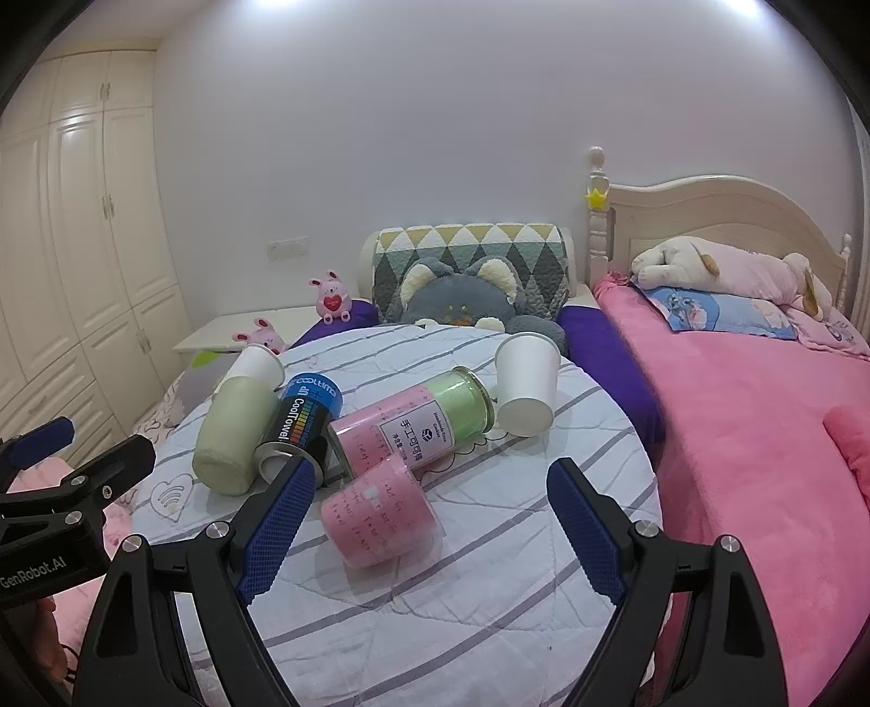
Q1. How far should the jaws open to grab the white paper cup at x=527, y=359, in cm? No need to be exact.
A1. 6 cm

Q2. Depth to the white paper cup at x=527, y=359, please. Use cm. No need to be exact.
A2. 31 cm

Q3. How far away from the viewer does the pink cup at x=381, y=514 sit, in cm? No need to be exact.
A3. 19 cm

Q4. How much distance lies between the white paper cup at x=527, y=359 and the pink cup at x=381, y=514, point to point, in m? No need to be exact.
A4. 0.19 m

